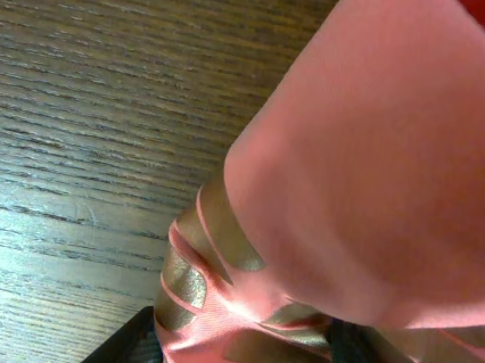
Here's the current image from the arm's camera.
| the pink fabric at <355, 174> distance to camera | 2.9 in |
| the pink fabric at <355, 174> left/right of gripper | right |
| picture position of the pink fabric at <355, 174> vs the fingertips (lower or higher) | higher |
